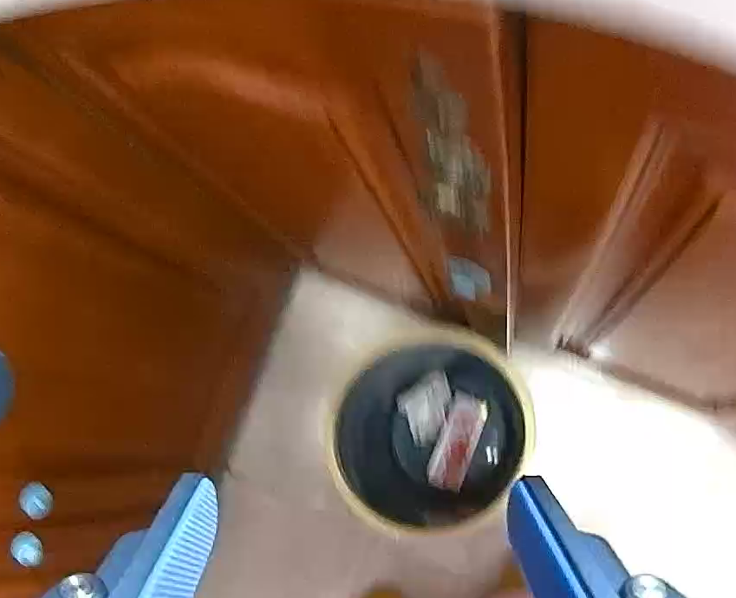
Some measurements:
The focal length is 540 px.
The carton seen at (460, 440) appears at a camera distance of 730 millimeters.
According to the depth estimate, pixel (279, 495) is 820 millimeters from the camera.
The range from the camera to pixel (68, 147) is 388 millimeters.
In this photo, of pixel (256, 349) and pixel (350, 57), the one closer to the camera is pixel (350, 57).
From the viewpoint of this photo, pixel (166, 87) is 299 millimeters away.
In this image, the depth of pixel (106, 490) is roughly 569 millimeters.
